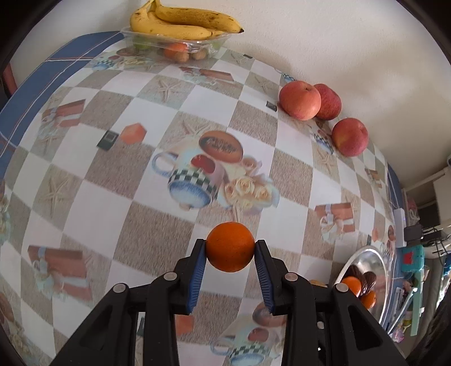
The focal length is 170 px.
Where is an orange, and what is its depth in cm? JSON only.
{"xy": [230, 243], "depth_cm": 10.8}
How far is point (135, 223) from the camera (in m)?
0.150
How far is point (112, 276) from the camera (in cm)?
12.7
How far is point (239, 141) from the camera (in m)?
0.211
